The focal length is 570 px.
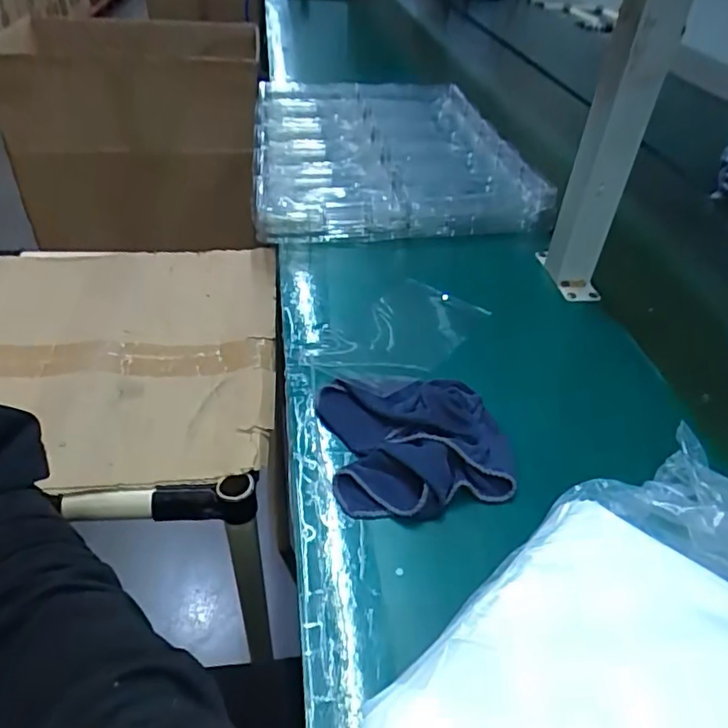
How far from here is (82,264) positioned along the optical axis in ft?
2.316

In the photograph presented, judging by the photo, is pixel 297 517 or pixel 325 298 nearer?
pixel 297 517

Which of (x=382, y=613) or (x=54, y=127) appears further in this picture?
(x=54, y=127)

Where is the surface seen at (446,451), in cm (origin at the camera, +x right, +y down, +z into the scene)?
(6.2, 6.6, 43.4)

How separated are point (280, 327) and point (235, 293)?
147 mm

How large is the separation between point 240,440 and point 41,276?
372 millimetres

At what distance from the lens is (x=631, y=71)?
1.634ft

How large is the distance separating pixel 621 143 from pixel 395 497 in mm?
390

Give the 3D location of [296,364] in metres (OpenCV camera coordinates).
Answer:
(-0.062, 0.000, 0.524)

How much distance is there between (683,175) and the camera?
33.90 inches

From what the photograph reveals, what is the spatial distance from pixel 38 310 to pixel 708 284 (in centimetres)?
81.0

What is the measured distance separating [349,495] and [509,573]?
0.415 feet

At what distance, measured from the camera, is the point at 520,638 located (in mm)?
302

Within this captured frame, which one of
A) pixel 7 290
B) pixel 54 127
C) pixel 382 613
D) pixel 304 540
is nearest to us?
pixel 382 613

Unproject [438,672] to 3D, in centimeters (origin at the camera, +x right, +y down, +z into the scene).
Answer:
(3.9, 16.1, 30.0)

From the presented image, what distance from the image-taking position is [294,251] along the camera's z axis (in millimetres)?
691

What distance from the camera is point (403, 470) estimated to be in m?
0.425

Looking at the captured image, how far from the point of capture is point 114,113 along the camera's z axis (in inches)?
44.04

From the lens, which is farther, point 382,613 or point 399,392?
point 399,392

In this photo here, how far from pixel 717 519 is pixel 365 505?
8.96 inches

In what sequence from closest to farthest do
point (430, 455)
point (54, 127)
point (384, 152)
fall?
point (430, 455) → point (384, 152) → point (54, 127)

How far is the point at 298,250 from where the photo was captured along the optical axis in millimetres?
693

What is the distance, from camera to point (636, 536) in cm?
35.6
